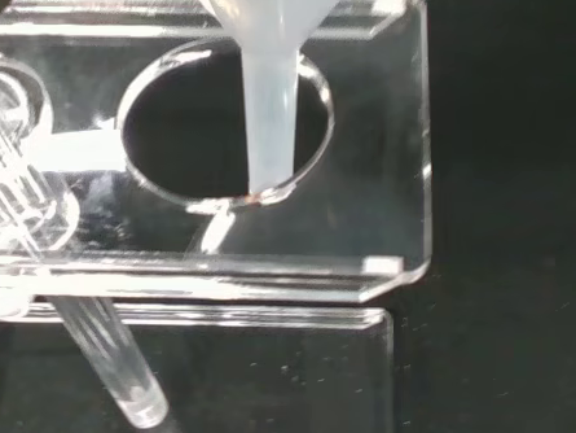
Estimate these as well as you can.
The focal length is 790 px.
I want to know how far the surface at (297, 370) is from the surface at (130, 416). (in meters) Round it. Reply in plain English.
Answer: The surface at (297, 370) and the surface at (130, 416) are 0.07 meters apart.
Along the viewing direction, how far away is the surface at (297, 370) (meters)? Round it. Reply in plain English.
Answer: The surface at (297, 370) sits 0.33 meters from the camera.
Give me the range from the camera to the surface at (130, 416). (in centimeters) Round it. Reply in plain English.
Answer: From the lens, the surface at (130, 416) is about 33 centimeters away.
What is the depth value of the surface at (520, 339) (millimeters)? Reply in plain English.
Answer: Measured from the camera, the surface at (520, 339) is 338 millimeters away.
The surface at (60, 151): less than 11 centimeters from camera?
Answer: No
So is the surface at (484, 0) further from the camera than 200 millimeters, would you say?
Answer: Yes
